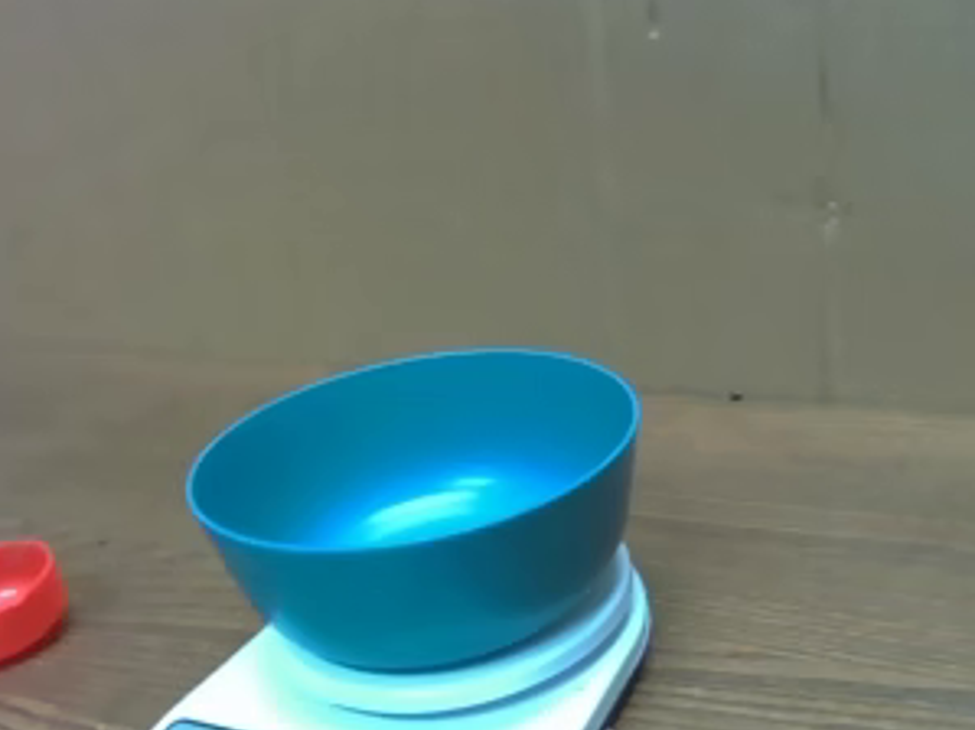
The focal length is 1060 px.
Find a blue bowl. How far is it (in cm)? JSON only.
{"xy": [405, 500], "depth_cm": 47.0}
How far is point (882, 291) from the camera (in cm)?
60.9
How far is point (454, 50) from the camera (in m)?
0.650
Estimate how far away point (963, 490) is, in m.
0.536
